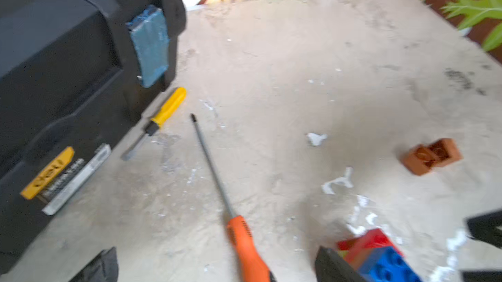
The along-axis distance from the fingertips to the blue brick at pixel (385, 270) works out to 5.1 centimetres.
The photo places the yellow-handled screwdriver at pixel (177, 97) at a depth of 33.4 centimetres.
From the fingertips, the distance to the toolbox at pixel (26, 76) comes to 15.9 centimetres.
